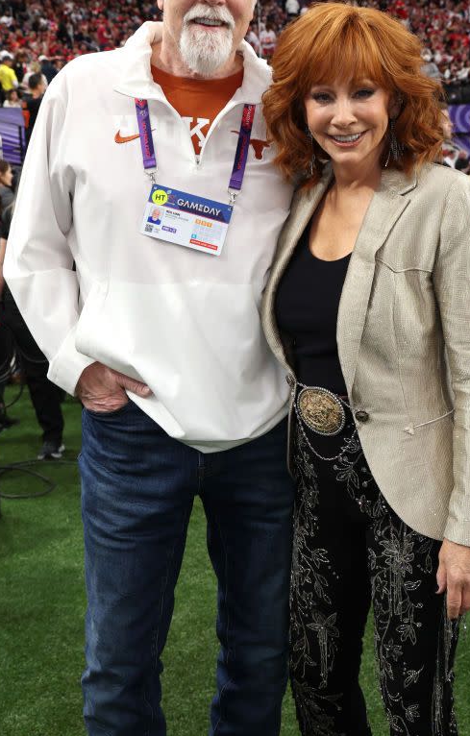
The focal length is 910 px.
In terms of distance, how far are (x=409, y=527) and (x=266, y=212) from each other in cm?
60

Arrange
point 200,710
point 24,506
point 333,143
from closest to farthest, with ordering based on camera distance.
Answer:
1. point 333,143
2. point 200,710
3. point 24,506

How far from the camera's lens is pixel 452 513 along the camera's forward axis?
147 cm

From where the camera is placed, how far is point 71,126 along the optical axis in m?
1.57

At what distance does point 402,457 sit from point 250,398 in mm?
294

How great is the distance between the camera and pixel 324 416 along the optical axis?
154 cm

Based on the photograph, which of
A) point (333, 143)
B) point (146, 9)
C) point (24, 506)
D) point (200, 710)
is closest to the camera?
point (333, 143)

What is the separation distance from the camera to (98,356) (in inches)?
61.3

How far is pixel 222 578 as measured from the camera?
5.79 ft

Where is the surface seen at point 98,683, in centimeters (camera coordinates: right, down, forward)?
(-24, 56, 163)

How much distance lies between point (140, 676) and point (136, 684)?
0.05ft

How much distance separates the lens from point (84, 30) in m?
22.6

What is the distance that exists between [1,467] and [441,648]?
350 centimetres

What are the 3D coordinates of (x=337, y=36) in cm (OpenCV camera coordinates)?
(16, -53, 143)

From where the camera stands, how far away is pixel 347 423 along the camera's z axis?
153 centimetres

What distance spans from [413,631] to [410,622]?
2cm

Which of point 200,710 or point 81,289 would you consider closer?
point 81,289

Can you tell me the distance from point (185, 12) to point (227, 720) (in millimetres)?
1303

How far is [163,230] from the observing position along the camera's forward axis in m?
1.54

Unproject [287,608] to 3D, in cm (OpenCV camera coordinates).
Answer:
(10, 45, 173)

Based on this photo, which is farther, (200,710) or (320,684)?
(200,710)

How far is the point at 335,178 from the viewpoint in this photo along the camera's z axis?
1612 millimetres
